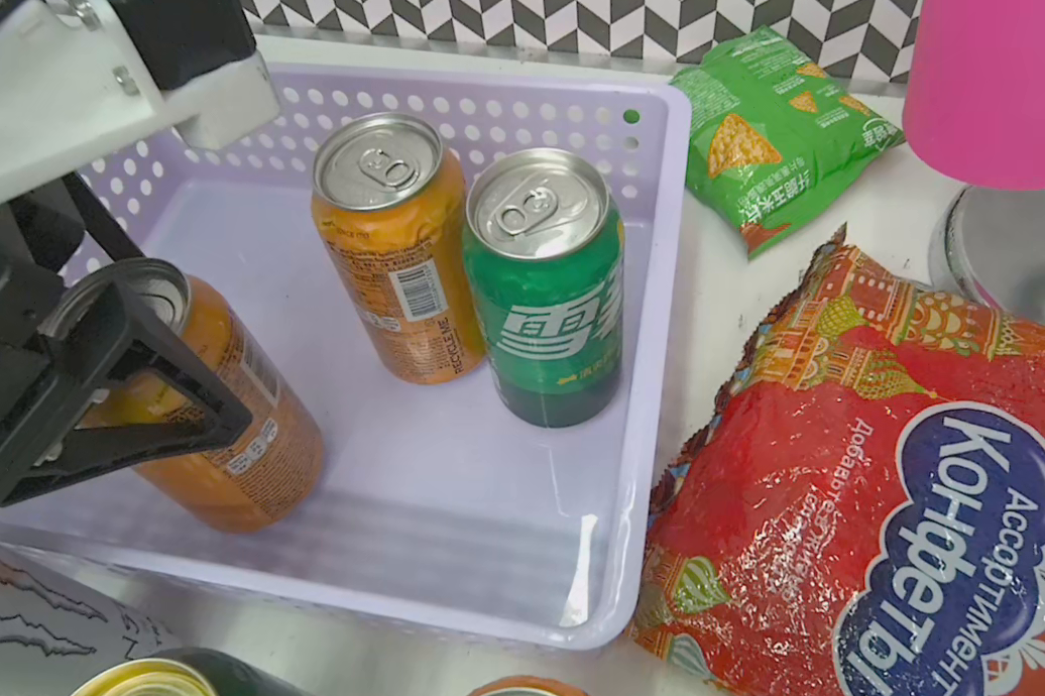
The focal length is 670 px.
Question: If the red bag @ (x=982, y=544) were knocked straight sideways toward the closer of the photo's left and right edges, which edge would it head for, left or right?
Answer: right

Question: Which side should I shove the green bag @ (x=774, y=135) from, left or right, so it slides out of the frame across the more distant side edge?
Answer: right

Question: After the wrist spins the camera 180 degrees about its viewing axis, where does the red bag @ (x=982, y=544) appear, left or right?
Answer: left

